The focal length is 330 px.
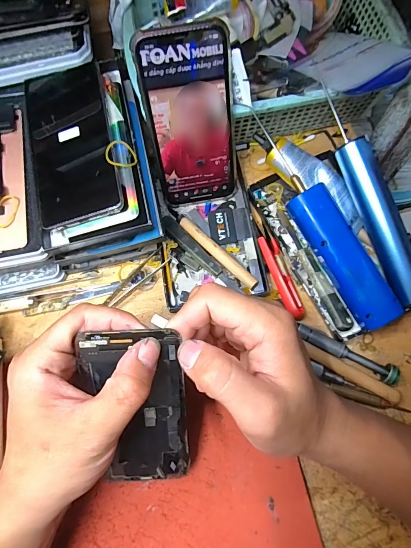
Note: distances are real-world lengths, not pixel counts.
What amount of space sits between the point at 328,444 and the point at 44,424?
166 mm

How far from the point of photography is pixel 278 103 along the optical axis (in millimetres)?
304

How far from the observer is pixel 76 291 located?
1.087ft

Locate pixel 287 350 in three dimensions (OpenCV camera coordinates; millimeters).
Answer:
(46, 43, 187)

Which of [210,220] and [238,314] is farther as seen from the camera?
[210,220]

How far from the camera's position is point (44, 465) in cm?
17.7

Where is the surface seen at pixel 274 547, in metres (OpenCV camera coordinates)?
(0.052, 0.208, 0.251)

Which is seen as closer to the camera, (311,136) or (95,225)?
(95,225)

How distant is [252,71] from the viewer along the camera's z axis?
14.75 inches

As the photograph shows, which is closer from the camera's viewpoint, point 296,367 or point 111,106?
point 296,367

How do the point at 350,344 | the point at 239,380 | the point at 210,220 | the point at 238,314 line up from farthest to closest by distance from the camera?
the point at 210,220, the point at 350,344, the point at 238,314, the point at 239,380

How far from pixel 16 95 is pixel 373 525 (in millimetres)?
507

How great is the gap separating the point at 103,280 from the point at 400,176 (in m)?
0.43

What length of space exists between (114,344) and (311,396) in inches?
4.77

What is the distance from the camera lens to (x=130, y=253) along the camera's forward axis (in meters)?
0.34

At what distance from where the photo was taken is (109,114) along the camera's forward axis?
0.30 meters

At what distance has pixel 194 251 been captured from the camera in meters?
0.33

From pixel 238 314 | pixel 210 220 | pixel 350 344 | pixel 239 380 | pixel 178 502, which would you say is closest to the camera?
pixel 239 380

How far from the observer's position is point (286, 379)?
0.18 metres

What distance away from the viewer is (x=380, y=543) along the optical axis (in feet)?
0.83

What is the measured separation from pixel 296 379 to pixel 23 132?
33.8 centimetres

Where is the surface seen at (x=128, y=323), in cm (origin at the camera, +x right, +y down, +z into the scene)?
(-4.7, 3.1, 20.4)

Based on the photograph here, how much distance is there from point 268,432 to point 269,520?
0.14 m
